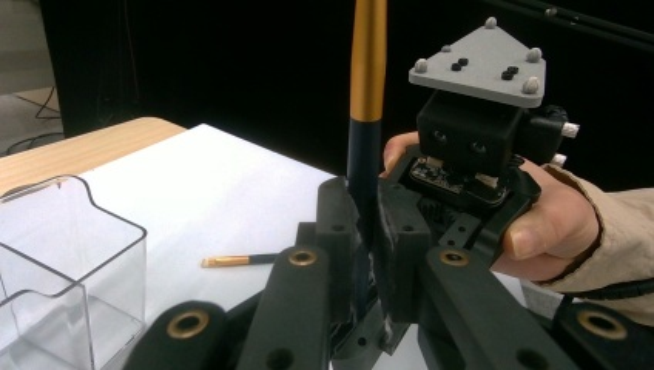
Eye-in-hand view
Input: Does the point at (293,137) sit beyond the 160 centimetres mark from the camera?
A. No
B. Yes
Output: A
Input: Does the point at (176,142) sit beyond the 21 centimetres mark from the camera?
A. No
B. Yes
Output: B
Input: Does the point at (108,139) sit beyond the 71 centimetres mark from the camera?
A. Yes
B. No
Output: B
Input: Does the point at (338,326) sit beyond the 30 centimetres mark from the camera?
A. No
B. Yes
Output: A
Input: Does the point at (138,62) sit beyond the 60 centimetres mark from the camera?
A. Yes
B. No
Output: A
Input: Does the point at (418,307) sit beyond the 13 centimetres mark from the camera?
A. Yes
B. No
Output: B
